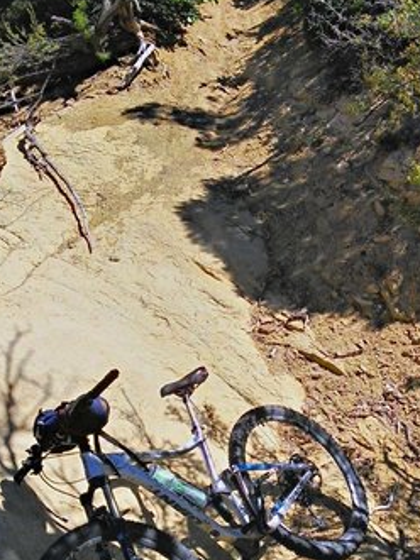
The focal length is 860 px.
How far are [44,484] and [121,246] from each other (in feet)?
9.33

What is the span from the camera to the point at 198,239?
7.04 m

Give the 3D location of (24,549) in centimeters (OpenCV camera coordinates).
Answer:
(-82, 120, 382)

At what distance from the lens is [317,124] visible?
8.32 m

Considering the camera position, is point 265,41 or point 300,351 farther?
point 265,41

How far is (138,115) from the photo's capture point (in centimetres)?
879

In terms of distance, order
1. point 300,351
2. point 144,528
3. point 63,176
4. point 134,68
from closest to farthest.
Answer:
point 144,528
point 300,351
point 63,176
point 134,68

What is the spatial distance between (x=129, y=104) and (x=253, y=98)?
4.49ft

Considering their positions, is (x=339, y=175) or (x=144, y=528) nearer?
(x=144, y=528)

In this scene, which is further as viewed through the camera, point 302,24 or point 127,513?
point 302,24

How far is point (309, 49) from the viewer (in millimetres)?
9601

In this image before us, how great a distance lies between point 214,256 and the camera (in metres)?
6.90

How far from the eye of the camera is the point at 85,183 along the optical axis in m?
7.53

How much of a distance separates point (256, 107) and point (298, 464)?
5348 mm

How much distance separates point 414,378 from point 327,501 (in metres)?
1.33

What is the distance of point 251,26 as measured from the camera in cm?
1148

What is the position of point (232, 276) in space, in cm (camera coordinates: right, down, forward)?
(18, -3, 674)

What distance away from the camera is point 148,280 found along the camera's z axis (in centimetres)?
644

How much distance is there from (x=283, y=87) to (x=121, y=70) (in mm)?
1823

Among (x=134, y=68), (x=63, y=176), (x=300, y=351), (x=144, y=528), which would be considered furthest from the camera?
(x=134, y=68)

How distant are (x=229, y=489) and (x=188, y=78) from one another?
259 inches

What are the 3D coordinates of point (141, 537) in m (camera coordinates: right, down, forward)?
(-0.30, 1.13, 3.73)

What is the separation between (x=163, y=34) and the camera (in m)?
10.3
